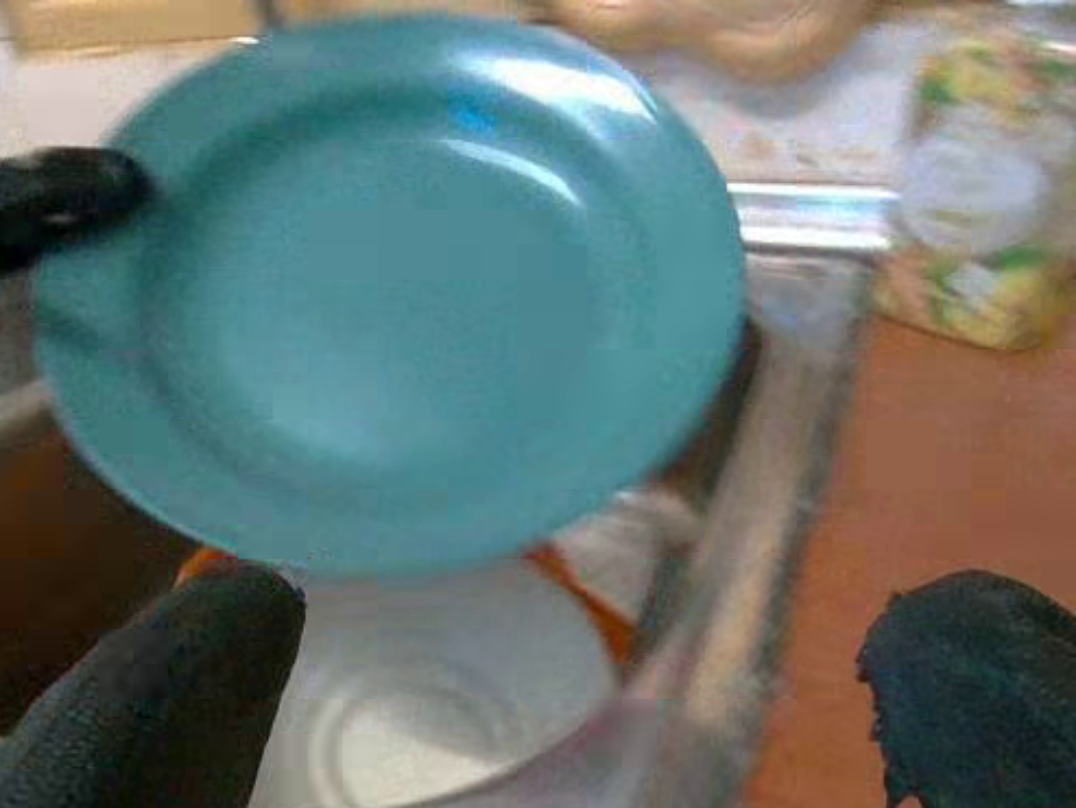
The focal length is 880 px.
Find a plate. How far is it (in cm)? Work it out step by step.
Position in the image: (400, 287)
Edges: (33, 313), (746, 275)
Size in pixels = √((746 - 33)² + (313 - 275)²) = 714 px
Actual size ≈ 22.6 cm
Distance = focal length · actual size / size in pixels = 880 · 22.6 / 714 = 27.9 cm
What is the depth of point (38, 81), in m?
0.685
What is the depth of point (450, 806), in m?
0.208
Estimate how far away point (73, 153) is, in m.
0.293
